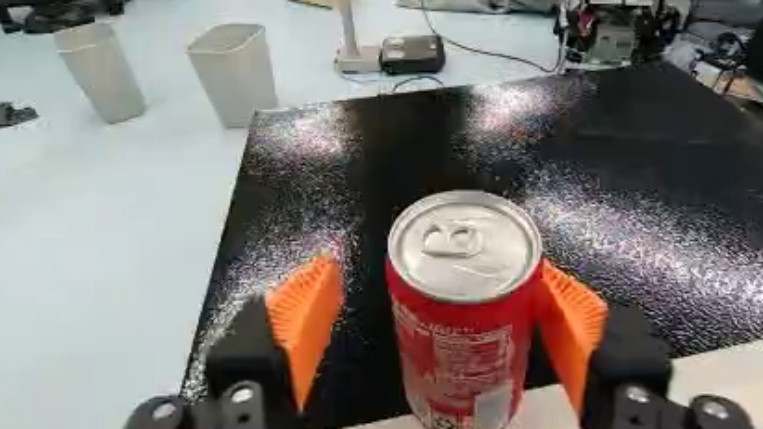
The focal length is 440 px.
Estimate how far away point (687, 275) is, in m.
0.273
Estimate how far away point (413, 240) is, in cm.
16.6
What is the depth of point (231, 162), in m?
1.824
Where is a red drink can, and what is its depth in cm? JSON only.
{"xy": [459, 331], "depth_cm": 15.2}
